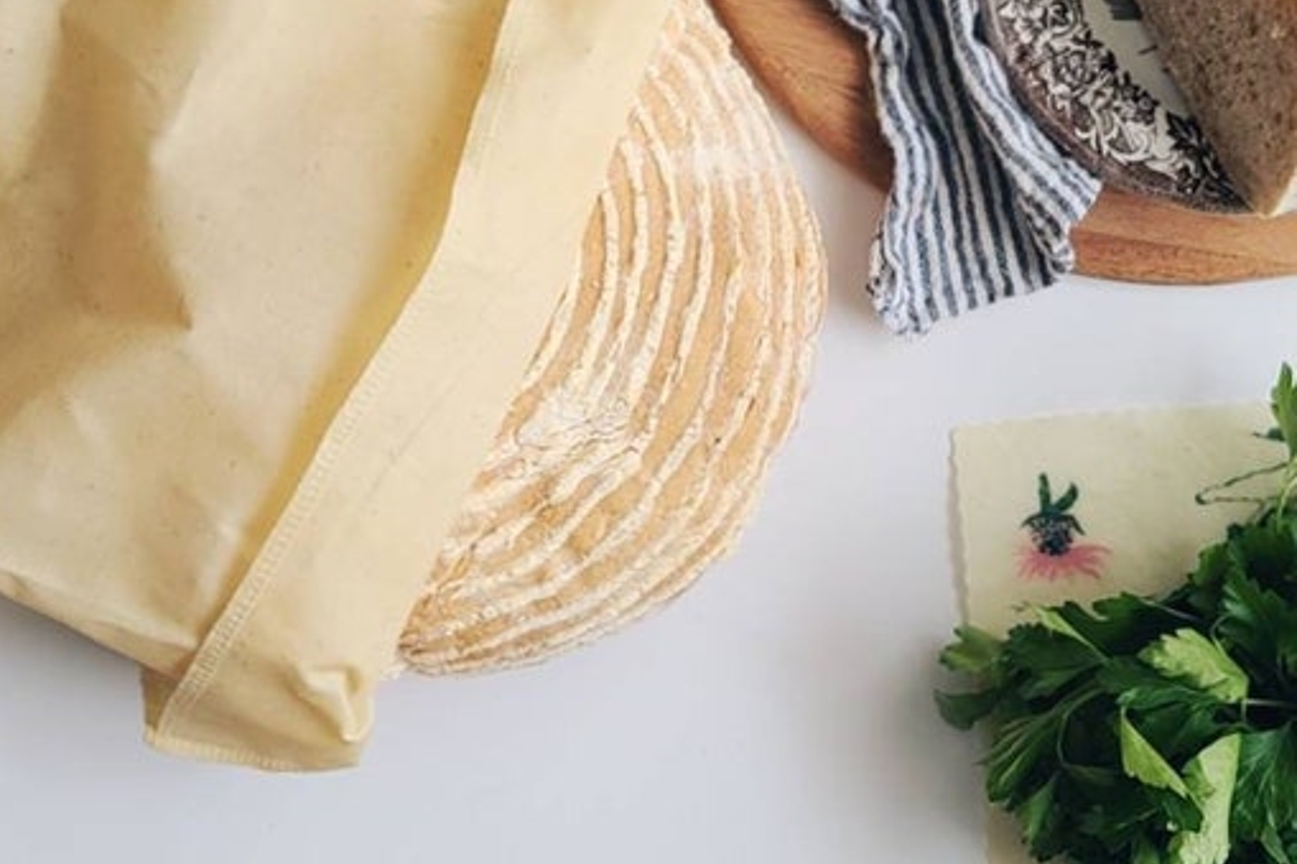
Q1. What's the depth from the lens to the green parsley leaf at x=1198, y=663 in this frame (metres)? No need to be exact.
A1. approx. 1.03 m

